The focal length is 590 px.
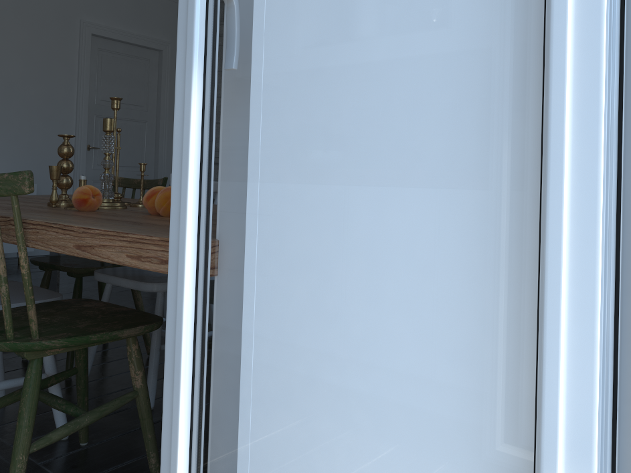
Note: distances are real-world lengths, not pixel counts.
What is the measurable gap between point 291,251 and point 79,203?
47.6ft

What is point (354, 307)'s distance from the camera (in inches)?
648

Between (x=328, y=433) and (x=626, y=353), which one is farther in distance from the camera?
(x=328, y=433)

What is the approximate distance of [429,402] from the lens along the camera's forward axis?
1606 centimetres

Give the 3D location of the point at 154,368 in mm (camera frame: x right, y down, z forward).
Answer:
(-575, 468, 2180)

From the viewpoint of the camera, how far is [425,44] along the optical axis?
1601 cm

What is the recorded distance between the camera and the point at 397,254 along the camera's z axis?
16.7m

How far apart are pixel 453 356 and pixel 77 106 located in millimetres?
12785

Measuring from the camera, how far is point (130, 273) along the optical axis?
7.71 ft

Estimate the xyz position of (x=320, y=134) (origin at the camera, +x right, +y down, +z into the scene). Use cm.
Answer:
(15, -286, 1631)

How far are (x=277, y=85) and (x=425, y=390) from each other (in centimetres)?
906

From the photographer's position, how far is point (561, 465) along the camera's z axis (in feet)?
1.67

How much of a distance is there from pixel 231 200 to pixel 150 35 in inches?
354

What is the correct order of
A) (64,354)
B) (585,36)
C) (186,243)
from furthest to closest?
(64,354), (186,243), (585,36)

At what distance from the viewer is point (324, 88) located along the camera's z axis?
16.1 metres

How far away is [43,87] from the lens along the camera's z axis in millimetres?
5871

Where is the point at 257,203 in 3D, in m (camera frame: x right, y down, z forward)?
(-1.55, -0.89, 15.95)

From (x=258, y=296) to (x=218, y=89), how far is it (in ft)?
19.1

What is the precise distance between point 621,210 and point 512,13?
1699 centimetres

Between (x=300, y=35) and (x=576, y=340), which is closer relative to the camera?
(x=576, y=340)

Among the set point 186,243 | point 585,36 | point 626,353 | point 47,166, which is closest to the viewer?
point 585,36

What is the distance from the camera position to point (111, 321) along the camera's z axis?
158 centimetres

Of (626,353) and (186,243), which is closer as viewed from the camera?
(626,353)
